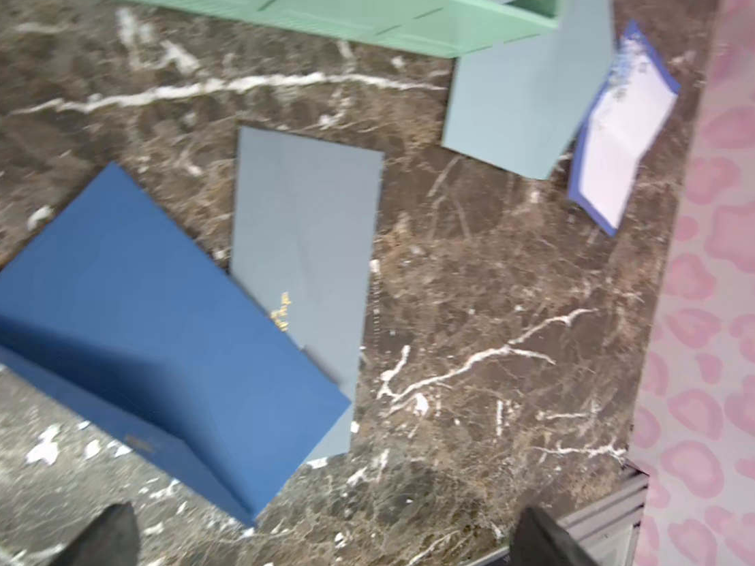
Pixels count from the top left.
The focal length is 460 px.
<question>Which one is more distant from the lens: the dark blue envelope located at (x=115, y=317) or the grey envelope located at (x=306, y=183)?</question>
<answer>The more distant is the grey envelope.</answer>
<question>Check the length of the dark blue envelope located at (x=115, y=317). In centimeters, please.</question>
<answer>22.0 centimeters end to end.</answer>
